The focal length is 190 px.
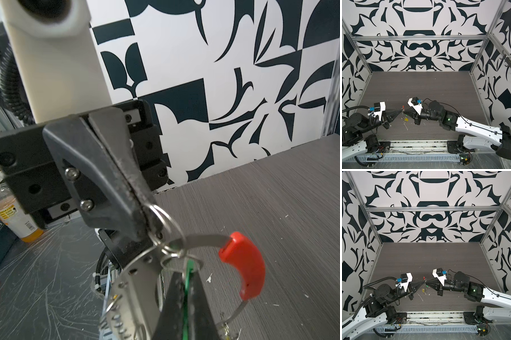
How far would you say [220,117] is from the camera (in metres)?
0.644

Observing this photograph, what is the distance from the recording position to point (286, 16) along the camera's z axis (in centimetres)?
52.5

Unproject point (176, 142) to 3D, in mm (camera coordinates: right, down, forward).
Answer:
(24, -90, 665)

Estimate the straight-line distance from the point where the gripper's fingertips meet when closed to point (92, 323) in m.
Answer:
0.412

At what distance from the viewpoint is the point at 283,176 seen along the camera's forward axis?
56.6 cm

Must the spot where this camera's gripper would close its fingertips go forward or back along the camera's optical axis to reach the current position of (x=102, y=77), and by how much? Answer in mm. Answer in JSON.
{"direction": "forward", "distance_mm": 40}

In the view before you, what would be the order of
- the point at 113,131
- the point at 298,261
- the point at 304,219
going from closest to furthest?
the point at 113,131
the point at 298,261
the point at 304,219

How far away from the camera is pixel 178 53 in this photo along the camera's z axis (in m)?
0.534

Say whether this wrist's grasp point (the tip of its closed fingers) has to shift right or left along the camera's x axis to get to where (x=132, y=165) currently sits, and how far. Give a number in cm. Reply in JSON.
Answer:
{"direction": "left", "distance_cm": 2.3}

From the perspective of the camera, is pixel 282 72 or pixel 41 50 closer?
pixel 41 50

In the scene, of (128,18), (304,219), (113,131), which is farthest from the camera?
(128,18)

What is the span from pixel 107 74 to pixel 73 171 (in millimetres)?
502

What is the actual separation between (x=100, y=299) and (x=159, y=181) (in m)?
0.389

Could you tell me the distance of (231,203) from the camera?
540mm

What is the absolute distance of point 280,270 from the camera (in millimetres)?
367

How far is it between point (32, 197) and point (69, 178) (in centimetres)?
3.4

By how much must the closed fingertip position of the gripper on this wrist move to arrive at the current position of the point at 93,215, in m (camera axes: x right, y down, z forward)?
(-0.053, -0.025, 0.027)

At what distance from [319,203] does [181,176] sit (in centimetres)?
44.4

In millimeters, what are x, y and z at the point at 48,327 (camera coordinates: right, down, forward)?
(-247, 304, 409)

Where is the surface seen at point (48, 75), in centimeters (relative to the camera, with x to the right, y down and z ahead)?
(-6.9, -5.1, 11.6)

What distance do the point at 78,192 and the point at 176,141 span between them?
56.1 centimetres

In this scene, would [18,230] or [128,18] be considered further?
[18,230]

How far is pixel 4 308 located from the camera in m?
0.474

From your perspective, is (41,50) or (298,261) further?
(298,261)

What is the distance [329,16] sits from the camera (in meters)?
0.539

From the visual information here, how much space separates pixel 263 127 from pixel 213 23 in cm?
36.5

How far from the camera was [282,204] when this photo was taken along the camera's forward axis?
0.488 m
